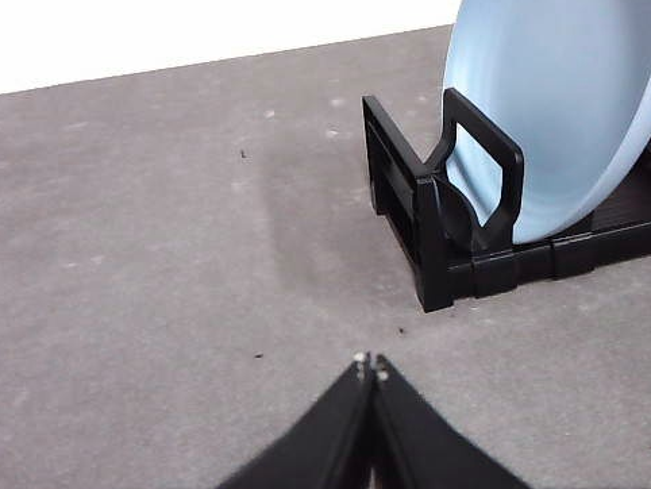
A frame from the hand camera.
[request] which is nearer, the blue plate near [563, 74] or point [442, 31]
[reply] The blue plate near [563, 74].
[request] How far away from the viewer does point [296, 445] sit?
[reply] 91 mm.
[request] Is point [89, 322] at a shallower depth than point [621, 92]?
[reply] No.
[request] Does point [557, 415] fall at a range of less than 100 mm from the camera?
[reply] No.
[request] Camera distance of point [246, 178]?
[reply] 470 mm.
